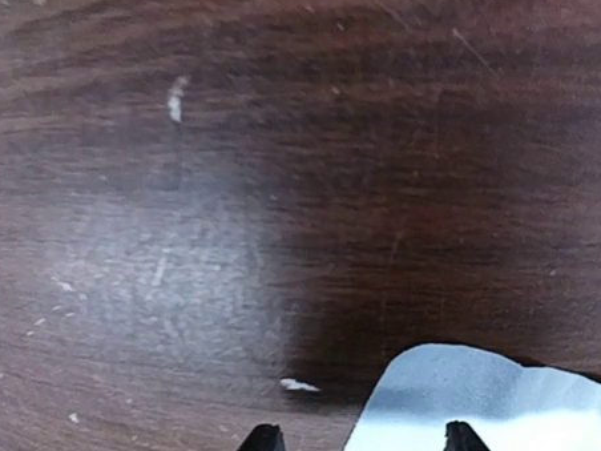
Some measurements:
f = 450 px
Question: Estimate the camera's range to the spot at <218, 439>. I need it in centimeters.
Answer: I'd say 11.4 cm.

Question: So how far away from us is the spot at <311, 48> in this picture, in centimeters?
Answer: I'd say 7.6 cm.

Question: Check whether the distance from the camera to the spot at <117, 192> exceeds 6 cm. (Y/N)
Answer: Y

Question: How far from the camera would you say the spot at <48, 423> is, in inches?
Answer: Estimated at 4.9 in.

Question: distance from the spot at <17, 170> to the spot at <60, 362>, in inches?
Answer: Straight line: 2.2 in.

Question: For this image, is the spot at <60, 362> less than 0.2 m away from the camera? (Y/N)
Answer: Y

